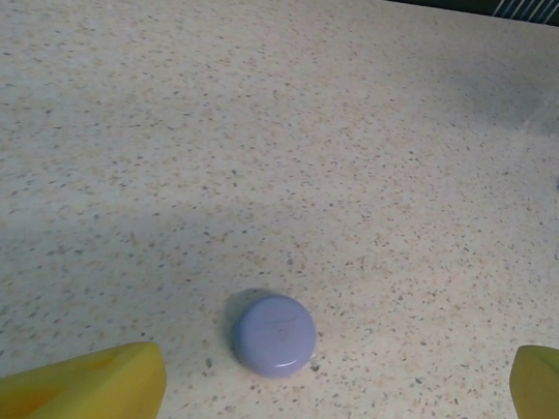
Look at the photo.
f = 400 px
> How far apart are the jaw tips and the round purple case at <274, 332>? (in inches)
6.0 in.
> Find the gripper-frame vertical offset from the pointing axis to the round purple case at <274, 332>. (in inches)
Down: 3.7 in.
